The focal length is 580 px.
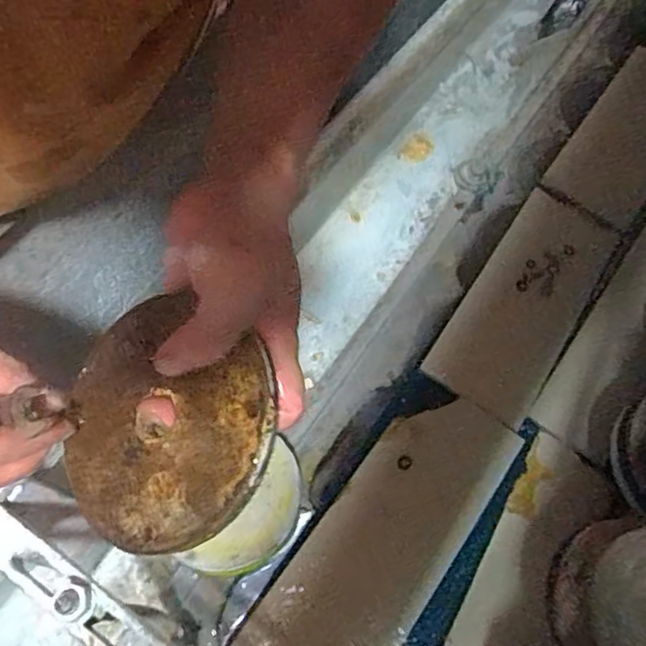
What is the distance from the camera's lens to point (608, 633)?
346mm

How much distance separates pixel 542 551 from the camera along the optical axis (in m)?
0.494

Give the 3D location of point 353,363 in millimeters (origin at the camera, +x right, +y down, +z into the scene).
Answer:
(31, 40, 578)

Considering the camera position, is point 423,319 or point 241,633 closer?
point 241,633

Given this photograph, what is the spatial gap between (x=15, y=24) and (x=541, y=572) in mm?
512

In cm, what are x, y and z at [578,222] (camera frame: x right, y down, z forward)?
(27.4, -10.8, 61.2)

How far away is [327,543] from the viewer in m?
0.503

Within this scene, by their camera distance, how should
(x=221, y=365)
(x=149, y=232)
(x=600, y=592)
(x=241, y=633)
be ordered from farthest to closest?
(x=149, y=232) > (x=241, y=633) > (x=600, y=592) > (x=221, y=365)

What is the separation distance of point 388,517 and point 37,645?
0.304 meters

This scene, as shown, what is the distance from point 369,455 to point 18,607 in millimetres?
315

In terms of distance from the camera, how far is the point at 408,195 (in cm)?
65.4

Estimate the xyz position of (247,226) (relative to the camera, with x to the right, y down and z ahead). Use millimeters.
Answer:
(-37, -48, 287)

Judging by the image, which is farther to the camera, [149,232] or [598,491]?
[149,232]

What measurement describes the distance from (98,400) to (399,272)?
1.250ft

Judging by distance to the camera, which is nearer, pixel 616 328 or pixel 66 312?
pixel 66 312

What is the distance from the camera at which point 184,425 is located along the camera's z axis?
281 millimetres

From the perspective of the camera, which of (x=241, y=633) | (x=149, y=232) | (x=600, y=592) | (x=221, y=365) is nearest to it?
(x=221, y=365)

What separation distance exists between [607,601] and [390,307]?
32.5 cm

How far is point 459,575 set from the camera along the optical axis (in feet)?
1.642

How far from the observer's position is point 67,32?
223mm

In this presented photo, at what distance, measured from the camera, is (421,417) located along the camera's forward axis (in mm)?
543

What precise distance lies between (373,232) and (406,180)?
76mm

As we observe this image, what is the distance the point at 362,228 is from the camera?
0.642 m
